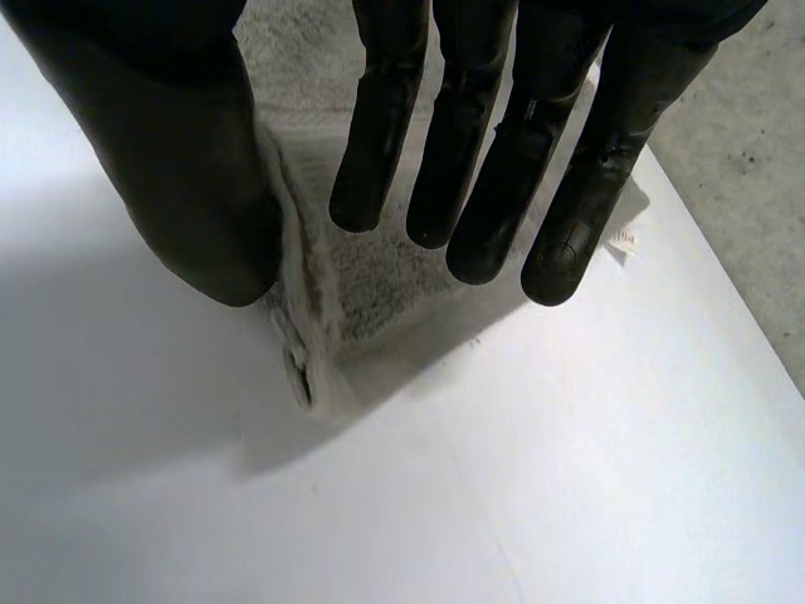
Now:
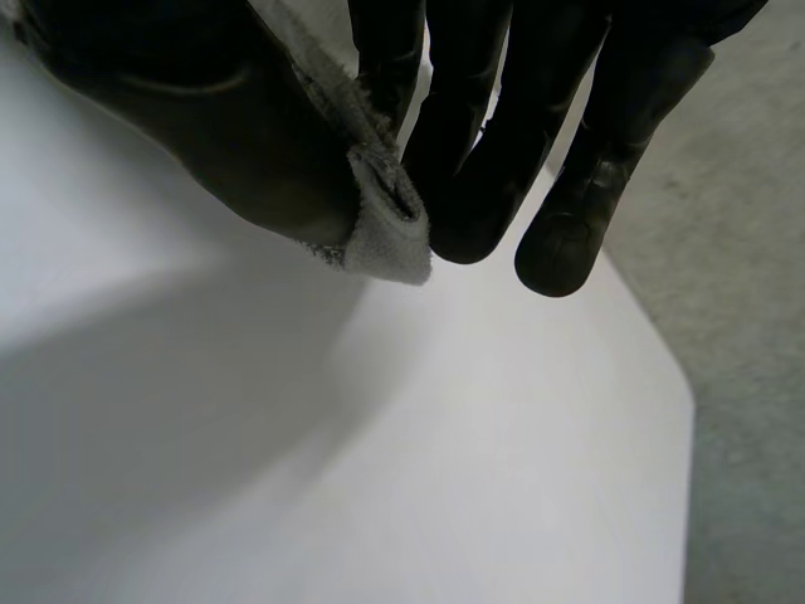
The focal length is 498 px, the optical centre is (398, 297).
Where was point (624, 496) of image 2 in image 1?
out of view
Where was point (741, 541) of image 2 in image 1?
out of view
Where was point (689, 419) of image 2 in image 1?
out of view
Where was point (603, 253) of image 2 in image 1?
[789, 377]
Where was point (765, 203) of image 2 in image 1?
out of view
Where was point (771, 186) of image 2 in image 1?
out of view
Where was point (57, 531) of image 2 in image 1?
out of view
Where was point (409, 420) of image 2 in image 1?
out of view
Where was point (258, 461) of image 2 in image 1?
out of view
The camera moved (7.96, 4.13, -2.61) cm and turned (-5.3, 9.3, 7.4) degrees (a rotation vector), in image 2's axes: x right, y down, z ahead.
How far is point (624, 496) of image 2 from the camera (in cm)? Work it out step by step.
Match in image 1: out of view, so can't triangulate
Estimated depth ≈ 39.6 cm
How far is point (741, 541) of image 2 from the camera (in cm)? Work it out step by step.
Match in image 1: out of view, so can't triangulate
Estimated depth ≈ 66.1 cm
